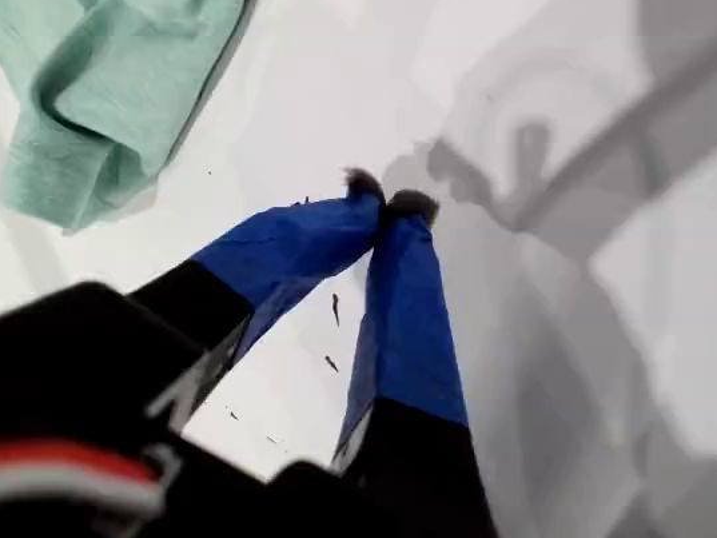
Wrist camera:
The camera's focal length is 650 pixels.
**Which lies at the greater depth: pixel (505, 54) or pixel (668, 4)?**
pixel (505, 54)

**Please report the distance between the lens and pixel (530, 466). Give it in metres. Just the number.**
0.19

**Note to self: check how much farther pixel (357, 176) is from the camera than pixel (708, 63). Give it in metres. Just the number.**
0.07

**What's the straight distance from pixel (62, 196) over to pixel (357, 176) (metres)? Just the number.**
0.14

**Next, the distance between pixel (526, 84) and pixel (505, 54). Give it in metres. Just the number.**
0.01

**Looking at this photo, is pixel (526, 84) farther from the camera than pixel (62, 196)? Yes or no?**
No.

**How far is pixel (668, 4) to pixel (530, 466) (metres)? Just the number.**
0.13

